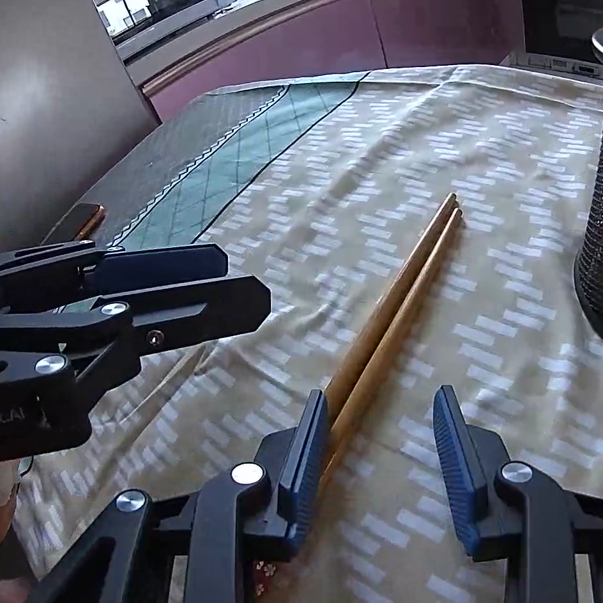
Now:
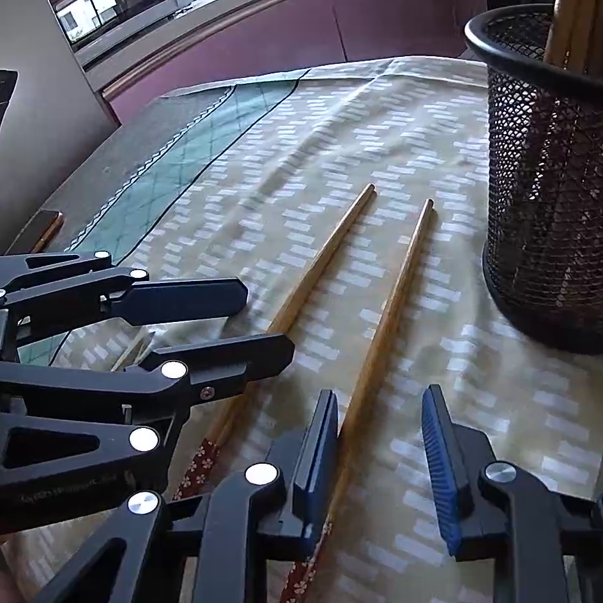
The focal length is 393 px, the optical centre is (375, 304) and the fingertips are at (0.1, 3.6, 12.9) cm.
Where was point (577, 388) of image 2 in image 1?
out of view
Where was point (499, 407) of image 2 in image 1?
[599, 429]
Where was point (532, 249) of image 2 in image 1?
out of view
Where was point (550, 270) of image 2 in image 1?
out of view
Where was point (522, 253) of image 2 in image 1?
out of view
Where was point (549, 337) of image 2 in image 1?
out of view
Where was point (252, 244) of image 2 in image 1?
[327, 250]
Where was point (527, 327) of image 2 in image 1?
out of view
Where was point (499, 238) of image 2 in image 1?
[599, 255]
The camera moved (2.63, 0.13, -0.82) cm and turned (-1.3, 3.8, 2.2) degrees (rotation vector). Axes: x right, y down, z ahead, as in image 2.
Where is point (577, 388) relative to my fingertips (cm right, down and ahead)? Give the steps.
Same point in image 1: out of view, so can't triangulate
Depth by eye ~ 12.0 cm
Right of the camera ~ 6.9 cm
Down from the camera ~ 2.9 cm
From the fingertips = (right, down, depth) - fingertips = (6.9, 2.9, 12.0) - (0.1, 3.6, 12.9) = (6.8, -0.7, -0.9) cm
Between the fingers? no
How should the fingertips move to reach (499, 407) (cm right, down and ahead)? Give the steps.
Same point in image 1: (599, 429)
Lens distortion: too large to triangulate
Depth by eye ~ 12.3 cm
Right of the camera ~ 4.1 cm
Down from the camera ~ 3.4 cm
From the fingertips = (right, down, depth) - fingertips = (4.1, 3.4, 12.3) - (0.1, 3.6, 12.9) = (4.0, -0.2, -0.6) cm
Between the fingers? maybe
